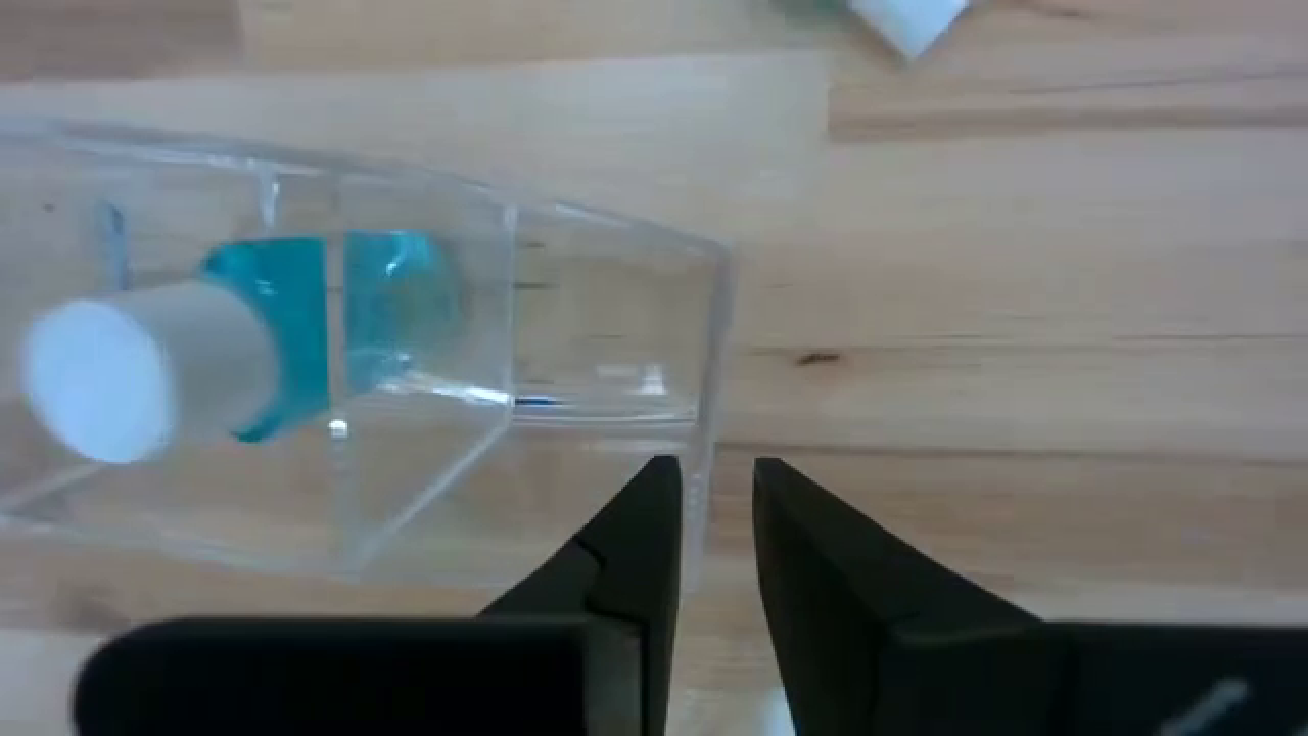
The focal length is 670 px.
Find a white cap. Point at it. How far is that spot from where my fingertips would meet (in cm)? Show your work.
Where the fingertips would meet: pixel (718, 482), depth ≈ 10.9 cm
White cap: pixel (152, 369), depth ≈ 8.6 cm
Ahead = object depth − fingertip depth = 8.6 − 10.9 = -2.3 cm
Right of the fingertips ≈ -7.6 cm
Down from the fingertips ≈ -1.9 cm
Total distance = √(ahead² + right² + down²) = √((-2.3)² + (-7.6)² + (-1.9)²) = 8.2 cm
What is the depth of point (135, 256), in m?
0.190
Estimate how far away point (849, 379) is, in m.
0.169
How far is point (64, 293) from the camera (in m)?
0.197
